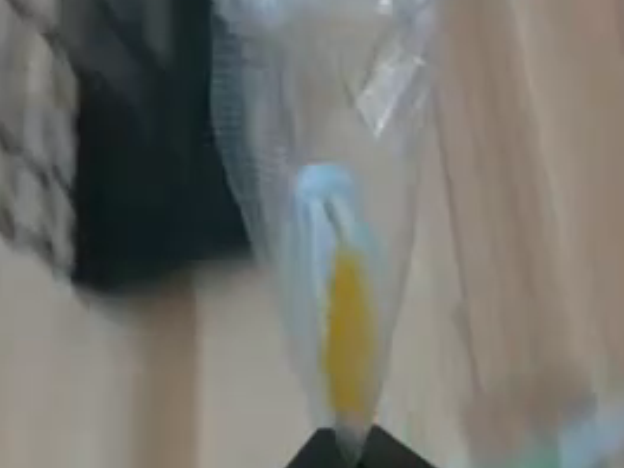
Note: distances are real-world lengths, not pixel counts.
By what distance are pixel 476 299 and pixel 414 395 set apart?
3.6 centimetres

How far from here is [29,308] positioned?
322mm

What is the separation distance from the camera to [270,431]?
0.826ft

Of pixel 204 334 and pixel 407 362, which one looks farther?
pixel 204 334

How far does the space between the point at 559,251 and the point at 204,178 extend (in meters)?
0.138

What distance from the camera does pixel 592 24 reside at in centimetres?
27.2

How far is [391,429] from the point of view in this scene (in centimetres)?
23.6

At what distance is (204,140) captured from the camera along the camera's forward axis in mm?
315

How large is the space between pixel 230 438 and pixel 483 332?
9.2cm

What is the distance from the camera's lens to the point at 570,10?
277 mm

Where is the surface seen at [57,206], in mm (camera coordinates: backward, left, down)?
(-342, 114, -12)

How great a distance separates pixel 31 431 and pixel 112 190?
0.104m

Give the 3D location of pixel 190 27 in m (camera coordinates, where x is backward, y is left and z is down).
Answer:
(-0.351, 0.055, -0.092)

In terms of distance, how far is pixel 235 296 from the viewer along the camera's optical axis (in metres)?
0.281

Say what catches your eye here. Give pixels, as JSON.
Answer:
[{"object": "wrapped toothbrush", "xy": [343, 407]}, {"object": "clear wrapper", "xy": [339, 237]}]

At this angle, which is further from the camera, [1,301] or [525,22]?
[1,301]

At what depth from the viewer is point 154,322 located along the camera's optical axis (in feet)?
0.956
